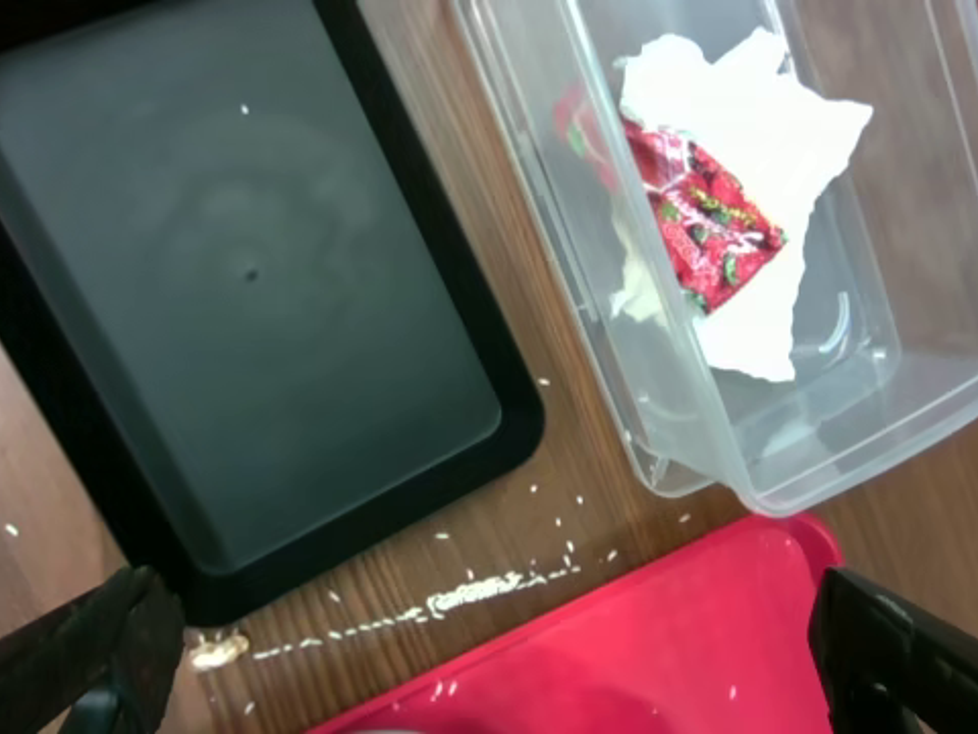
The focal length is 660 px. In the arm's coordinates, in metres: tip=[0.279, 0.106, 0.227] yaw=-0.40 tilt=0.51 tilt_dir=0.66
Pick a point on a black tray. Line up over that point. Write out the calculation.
Black tray: at (157, 151)
Spot straight below the gripper: (363, 429)
Offset right in the image ≈ -0.093 m
Offset up in the image ≈ 0.128 m
Image right, in the arm's axes = (cos(yaw), sin(yaw)) = (cos(-0.40), sin(-0.40)) = (0.921, -0.389)
Image up, in the arm's axes = (-sin(yaw), cos(yaw)) = (0.389, 0.921)
Move = offset right × image right + offset up × image up = -0.093 × (0.921, -0.389) + 0.128 × (0.389, 0.921) = (-0.036, 0.154) m
Goal = tip + move = (0.279, 0.106) + (-0.036, 0.154) = (0.243, 0.260) m
Distance to move = √((-0.036)² + 0.154²) = 0.158 m
Lined up before the move (within 0.02 m)? 0.158 ≥ 0.02, so no
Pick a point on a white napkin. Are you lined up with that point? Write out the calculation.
White napkin: at (777, 133)
Spot straight below the gripper: (363, 429)
Offset right in the image ≈ 0.205 m
Offset up in the image ≈ 0.153 m
Image right, in the arm's axes = (cos(yaw), sin(yaw)) = (cos(-0.40), sin(-0.40)) = (0.921, -0.389)
Image up, in the arm's axes = (-sin(yaw), cos(yaw)) = (0.389, 0.921)
Move = offset right × image right + offset up × image up = 0.205 × (0.921, -0.389) + 0.153 × (0.389, 0.921) = (0.248, 0.061) m
Goal = tip + move = (0.279, 0.106) + (0.248, 0.061) = (0.527, 0.167) m
Distance to move = √(0.248² + 0.061²) = 0.255 m
Lined up (within 0.02 m)? 0.255 ≥ 0.02, so no
